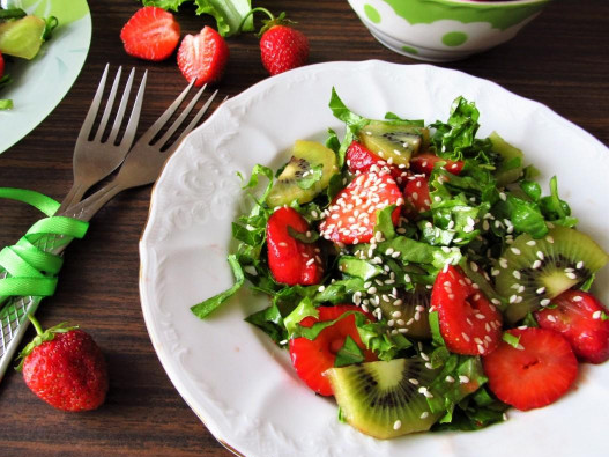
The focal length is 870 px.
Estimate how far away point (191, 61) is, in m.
0.457
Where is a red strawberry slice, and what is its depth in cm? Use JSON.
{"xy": [532, 368], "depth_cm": 32.7}
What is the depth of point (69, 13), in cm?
46.2
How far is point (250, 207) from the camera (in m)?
0.381
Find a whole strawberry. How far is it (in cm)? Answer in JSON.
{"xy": [65, 368], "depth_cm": 32.9}
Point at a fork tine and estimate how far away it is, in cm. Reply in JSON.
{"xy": [94, 108], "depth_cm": 43.9}
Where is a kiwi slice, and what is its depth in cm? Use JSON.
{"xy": [385, 396], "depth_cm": 31.8}
